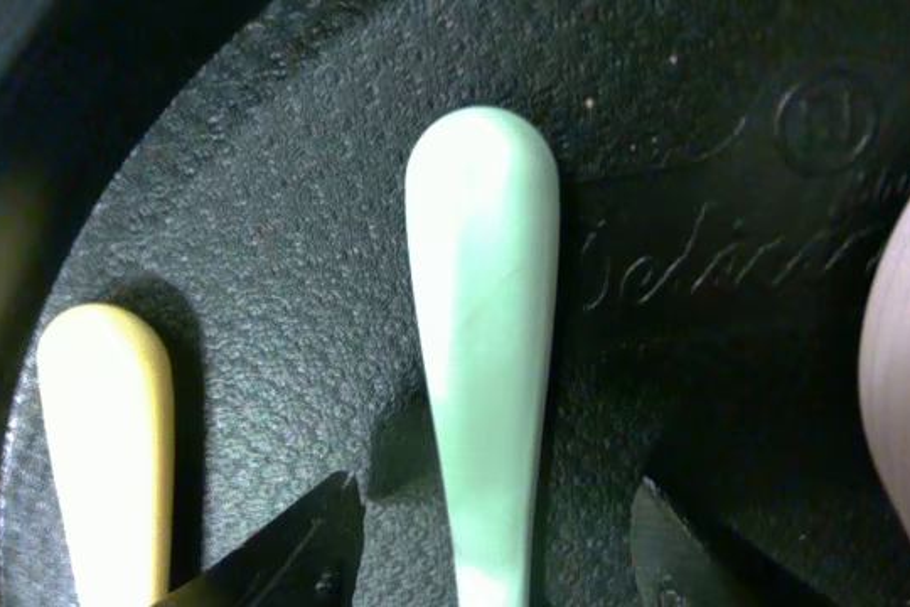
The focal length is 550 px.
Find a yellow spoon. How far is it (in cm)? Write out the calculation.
Pixel: (107, 440)
Edges: (51, 463), (175, 448)
Span in pixels = sqrt((175 - 51)^2 + (463 - 448)^2) = 125 px
Real span: about 2.2 cm
Depth = focal length * real span / span in pixels = 550 * 2.2 / 125 = 9.7 cm
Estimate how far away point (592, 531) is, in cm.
10.2
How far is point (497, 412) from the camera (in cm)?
9.1
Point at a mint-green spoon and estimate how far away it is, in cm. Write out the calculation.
Pixel: (482, 321)
Edges: (422, 356), (550, 356)
Span in pixels = 550 - 422 = 128 px
Real span: about 2.1 cm
Depth = focal length * real span / span in pixels = 550 * 2.1 / 128 = 9.0 cm
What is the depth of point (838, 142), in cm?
8.2
